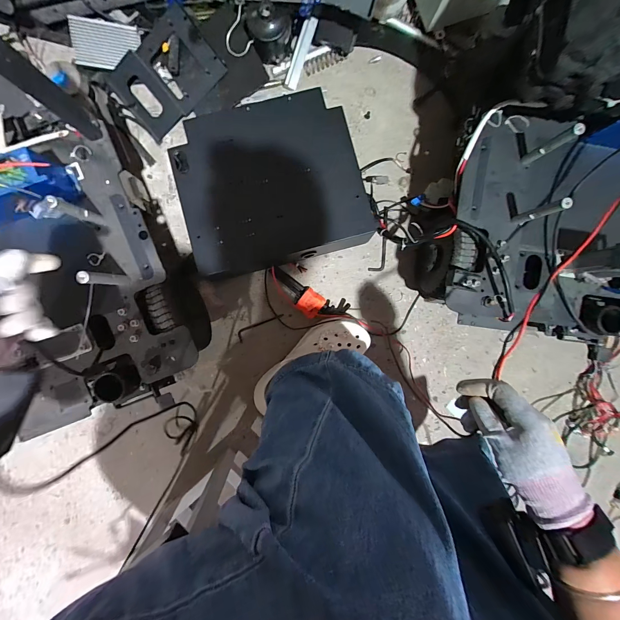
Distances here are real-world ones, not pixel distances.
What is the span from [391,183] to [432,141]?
11.8 cm

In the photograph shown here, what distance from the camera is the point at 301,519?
203 millimetres

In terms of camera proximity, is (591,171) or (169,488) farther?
(169,488)

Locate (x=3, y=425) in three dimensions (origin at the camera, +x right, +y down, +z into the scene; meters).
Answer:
(-0.239, 0.090, 0.231)

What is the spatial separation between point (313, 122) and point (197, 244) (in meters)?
0.312

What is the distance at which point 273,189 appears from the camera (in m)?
0.537

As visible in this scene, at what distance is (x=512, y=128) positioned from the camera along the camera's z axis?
0.472 m

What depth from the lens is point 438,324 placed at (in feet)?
2.190

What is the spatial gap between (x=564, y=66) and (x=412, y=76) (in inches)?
13.97

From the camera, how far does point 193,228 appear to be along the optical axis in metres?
0.539

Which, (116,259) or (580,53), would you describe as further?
(116,259)

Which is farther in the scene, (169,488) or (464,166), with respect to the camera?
(169,488)

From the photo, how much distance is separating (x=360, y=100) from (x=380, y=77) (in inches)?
2.42

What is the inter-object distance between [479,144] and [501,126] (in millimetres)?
46

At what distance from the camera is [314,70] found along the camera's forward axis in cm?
61.4

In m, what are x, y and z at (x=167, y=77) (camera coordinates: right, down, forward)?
(-0.278, -0.456, 0.581)

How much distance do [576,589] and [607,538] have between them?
0.173 feet

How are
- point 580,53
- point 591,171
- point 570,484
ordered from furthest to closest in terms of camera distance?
1. point 591,171
2. point 580,53
3. point 570,484

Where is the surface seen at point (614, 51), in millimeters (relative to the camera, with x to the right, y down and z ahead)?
(336, -285, 327)

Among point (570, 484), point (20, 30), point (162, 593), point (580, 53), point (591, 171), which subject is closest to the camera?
point (162, 593)

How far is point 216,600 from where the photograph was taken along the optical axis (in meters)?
0.201

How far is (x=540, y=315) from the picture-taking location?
20.14 inches

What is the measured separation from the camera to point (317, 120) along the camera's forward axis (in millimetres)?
551
